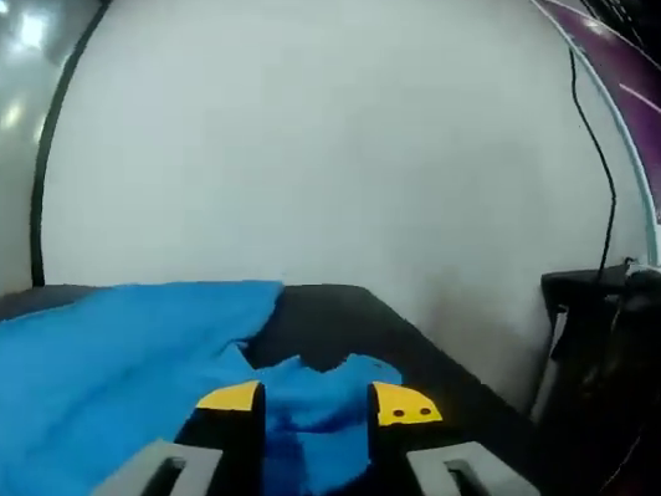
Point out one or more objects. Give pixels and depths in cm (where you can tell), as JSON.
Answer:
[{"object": "blue cloth", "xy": [111, 363]}, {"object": "plain white wall", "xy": [334, 127], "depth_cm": 66.2}, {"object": "dark tabletop", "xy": [346, 322], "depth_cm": 35.5}]

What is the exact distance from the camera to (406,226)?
68.7 cm

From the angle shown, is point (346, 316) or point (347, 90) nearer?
point (346, 316)

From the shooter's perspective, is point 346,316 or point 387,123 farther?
point 387,123

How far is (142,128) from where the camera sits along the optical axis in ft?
2.012

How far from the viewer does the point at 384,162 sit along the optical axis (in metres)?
0.676

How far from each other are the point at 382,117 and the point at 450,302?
1.857 feet

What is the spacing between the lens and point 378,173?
26.59 inches

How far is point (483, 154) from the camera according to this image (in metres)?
0.695

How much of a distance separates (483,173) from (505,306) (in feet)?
1.430

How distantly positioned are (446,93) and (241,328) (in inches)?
33.71

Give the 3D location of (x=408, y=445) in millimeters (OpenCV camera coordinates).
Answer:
(24, 58, 60)

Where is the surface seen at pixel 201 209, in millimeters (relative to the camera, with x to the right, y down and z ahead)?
(-343, -107, 642)

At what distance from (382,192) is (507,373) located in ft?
2.670

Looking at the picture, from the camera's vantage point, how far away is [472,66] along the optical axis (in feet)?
2.240

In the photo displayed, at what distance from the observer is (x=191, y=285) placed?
529 millimetres

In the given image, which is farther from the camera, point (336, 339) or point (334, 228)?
point (334, 228)

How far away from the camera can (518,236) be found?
716mm
